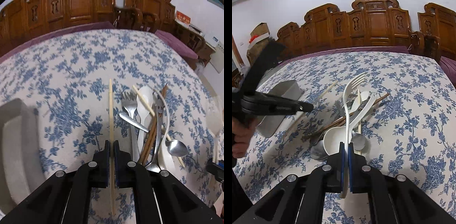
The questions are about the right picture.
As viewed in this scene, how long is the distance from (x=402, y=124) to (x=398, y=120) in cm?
1.6

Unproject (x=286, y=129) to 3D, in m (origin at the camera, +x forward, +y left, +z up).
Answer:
(0.273, 0.155, -0.044)

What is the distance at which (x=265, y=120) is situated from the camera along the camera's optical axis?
0.24 metres

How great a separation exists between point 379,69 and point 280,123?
1.282 ft

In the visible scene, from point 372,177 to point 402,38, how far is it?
1290 mm

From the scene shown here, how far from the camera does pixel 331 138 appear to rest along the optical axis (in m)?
0.19

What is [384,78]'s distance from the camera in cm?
34.0

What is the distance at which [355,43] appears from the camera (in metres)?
1.12

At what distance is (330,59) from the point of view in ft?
1.96

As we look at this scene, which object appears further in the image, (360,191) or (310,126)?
(310,126)

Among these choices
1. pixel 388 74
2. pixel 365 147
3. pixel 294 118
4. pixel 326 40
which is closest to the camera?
pixel 365 147

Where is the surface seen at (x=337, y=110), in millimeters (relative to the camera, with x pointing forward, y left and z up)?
(278, 16, 5)

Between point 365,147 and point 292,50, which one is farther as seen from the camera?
point 292,50

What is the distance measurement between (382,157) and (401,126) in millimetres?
78

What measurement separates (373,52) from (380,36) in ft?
2.16

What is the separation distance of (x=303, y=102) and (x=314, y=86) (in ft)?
0.66

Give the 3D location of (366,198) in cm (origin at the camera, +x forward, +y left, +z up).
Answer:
(13.0, -3.5, -13.0)

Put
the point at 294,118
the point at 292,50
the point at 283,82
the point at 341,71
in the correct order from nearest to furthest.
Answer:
the point at 294,118
the point at 283,82
the point at 341,71
the point at 292,50

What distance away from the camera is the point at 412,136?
7.33 inches

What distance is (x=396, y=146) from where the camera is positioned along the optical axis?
180mm

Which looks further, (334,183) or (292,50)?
(292,50)

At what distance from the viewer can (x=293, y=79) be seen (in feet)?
1.69

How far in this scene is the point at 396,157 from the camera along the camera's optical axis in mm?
166
